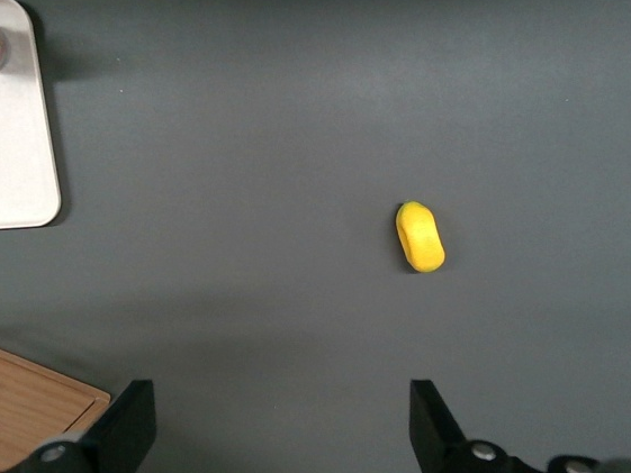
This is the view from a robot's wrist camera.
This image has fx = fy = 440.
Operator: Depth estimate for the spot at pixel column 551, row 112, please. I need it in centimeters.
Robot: approximately 52.0 centimeters
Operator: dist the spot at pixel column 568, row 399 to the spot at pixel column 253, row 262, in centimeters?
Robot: approximately 45.8 centimeters
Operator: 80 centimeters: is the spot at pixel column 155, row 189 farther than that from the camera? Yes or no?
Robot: no
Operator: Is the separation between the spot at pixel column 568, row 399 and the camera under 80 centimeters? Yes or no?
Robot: yes
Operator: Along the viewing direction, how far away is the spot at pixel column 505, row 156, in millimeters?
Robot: approximately 527 millimeters
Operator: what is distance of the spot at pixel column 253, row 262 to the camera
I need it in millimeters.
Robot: approximately 543 millimeters
